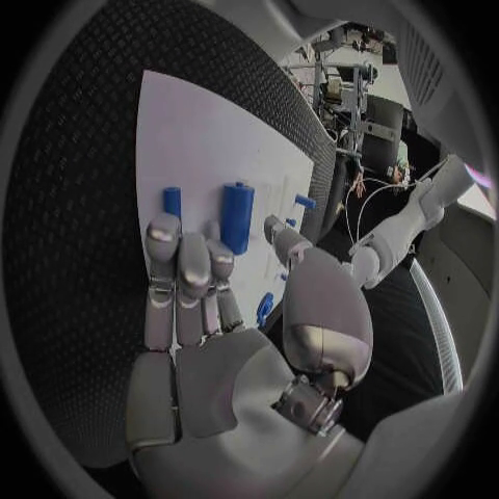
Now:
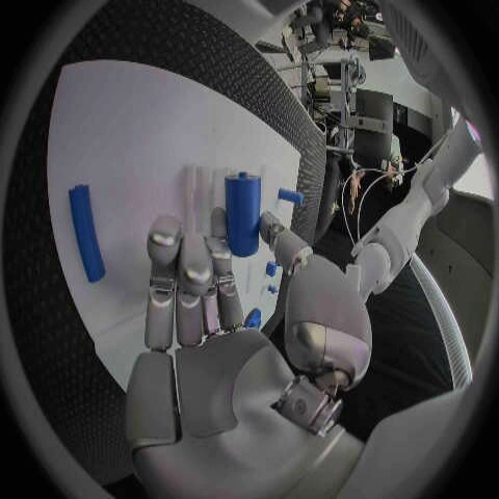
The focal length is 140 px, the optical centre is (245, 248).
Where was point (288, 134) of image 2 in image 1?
[303, 145]
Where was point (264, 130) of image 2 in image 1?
[288, 147]
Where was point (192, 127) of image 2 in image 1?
[243, 149]
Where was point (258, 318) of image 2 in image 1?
[271, 301]
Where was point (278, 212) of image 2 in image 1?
[292, 214]
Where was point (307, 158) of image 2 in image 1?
[318, 165]
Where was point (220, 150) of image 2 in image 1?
[260, 166]
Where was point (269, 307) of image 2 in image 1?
[278, 294]
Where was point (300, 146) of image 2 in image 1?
[313, 154]
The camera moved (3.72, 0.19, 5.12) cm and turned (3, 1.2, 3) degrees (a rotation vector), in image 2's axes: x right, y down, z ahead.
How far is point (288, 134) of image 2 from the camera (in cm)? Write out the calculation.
Same point in image 1: (303, 145)
Lens distortion: too large to triangulate
Depth ≈ 23.3 cm
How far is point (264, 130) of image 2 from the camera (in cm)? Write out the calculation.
Same point in image 1: (288, 147)
Lens distortion: too large to triangulate
Depth ≈ 17.4 cm
